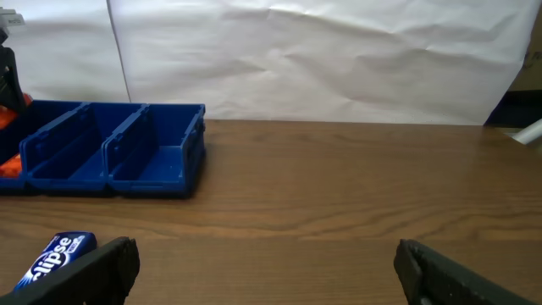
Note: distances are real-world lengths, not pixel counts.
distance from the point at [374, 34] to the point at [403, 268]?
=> 540 mm.
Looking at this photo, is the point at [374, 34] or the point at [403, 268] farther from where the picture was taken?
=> The point at [374, 34].
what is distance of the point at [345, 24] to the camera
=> 524 mm.
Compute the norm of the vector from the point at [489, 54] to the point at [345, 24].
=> 306 mm.
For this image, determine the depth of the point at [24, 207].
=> 351 mm.
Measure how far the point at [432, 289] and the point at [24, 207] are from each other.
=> 451 mm.
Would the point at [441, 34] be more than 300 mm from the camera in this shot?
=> Yes.
